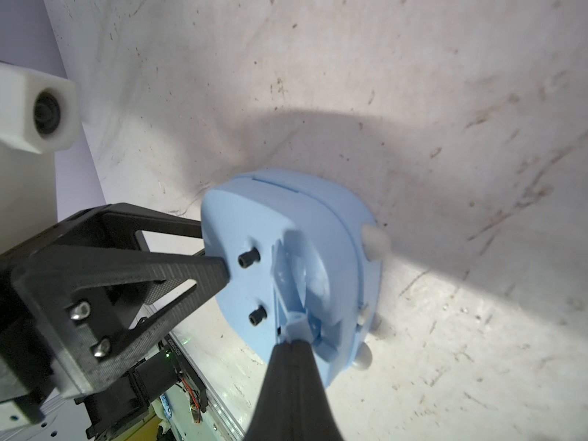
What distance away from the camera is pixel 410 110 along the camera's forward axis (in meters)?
0.085

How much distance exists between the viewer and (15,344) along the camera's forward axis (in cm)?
9.9

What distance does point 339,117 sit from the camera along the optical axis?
103 mm

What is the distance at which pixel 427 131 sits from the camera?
8.4 centimetres

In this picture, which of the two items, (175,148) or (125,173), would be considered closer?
(175,148)

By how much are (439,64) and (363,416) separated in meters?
0.177

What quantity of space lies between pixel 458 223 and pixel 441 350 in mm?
54

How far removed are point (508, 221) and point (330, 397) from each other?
15.4 centimetres

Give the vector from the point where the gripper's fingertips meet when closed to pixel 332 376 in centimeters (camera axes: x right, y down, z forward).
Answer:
(1.7, 1.1, 0.7)

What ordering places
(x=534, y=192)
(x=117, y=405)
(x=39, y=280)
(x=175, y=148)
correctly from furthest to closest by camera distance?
(x=117, y=405)
(x=175, y=148)
(x=39, y=280)
(x=534, y=192)

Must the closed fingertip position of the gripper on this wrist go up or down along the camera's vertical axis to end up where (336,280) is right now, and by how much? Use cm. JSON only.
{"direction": "up", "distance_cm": 2.9}

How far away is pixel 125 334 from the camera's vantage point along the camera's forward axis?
0.126 m

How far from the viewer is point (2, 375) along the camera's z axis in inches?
3.77

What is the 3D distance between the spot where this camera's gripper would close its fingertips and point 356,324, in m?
0.029

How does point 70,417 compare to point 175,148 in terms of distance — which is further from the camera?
point 70,417

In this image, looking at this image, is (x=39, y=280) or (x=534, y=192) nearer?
(x=534, y=192)

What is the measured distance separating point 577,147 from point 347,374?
0.469 ft

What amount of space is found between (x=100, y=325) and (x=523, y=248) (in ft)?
0.560

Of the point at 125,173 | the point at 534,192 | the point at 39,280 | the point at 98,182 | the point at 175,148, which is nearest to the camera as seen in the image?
the point at 534,192

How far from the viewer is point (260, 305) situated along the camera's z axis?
11.8cm

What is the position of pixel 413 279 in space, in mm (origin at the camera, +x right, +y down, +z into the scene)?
(50, 23, 105)

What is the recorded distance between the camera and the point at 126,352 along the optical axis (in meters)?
0.120

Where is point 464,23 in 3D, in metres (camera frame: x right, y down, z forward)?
(0.048, -0.052, 0.070)

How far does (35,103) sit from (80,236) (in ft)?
0.206

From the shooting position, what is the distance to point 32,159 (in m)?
0.119

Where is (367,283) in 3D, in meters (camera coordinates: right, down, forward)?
(0.030, 0.024, 0.101)

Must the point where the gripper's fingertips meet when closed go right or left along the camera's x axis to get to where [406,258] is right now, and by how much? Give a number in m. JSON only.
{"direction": "right", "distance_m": 0.048}
